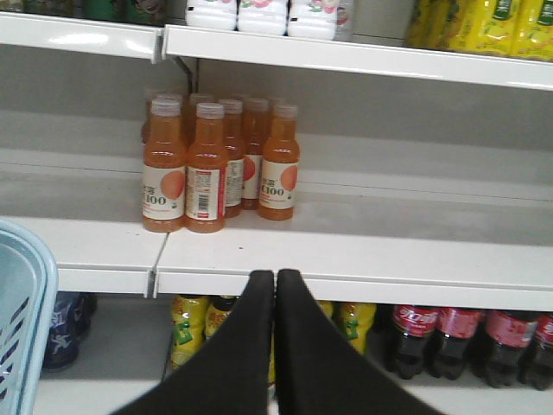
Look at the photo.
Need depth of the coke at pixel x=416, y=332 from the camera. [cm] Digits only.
79.7
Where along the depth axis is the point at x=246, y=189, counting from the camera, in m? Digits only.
0.768
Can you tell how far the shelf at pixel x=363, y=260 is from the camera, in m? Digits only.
0.642
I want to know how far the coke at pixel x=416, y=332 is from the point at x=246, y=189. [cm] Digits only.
41.2
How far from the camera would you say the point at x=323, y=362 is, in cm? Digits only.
7.3
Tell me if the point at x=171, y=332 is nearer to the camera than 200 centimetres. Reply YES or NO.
YES
